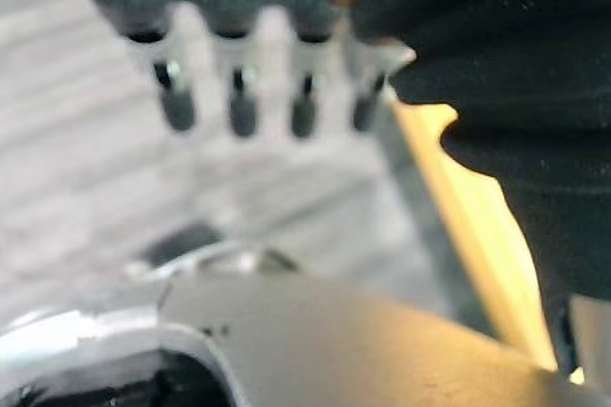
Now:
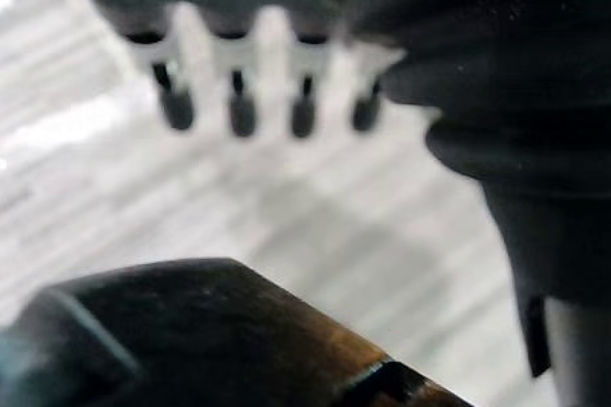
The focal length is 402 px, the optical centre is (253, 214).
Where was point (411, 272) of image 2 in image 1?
[263, 146]
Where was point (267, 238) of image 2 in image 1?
[124, 93]
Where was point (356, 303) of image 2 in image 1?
[205, 168]
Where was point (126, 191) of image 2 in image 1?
out of view
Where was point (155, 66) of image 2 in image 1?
on the gripper
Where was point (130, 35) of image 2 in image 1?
on the gripper
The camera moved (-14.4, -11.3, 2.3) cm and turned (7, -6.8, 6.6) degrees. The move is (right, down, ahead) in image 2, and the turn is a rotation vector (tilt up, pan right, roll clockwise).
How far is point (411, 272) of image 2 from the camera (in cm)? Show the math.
Same point in image 1: (263, 146)
Lens distortion: small
Corrected for the turn = (263, 146) rotated by (-7, 6.8, -6.6) degrees = (306, 192)
Shift in x = 306 − 411 = -105 px
Pixels from centre = 306 − 253 = 53 px
Depth = (focal length × move right − pixels from centre × move ahead) ÷ shift = (402 × (-14.4) − 53 × 2.3) ÷ (-105) = (-5788.8 − 121.9) ÷ (-105) = -5910.7 ÷ (-105) = 56.3 cm
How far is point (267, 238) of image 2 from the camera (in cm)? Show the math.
Same point in image 1: (124, 93)
Lens distortion: small
Corrected for the turn = (124, 93) rotated by (-7, 6.8, -6.6) degrees = (168, 160)
Shift in x = 168 − 267 = -99 px
Pixels from centre = 168 − 253 = -85 px
Depth = (focal length × move right − pixels from centre × move ahead) ÷ shift = (402 × (-14.4) − (-85) × 2.3) ÷ (-99) = (-5788.8 − (-195.5)) ÷ (-99) = -5593.3 ÷ (-99) = 56.5 cm
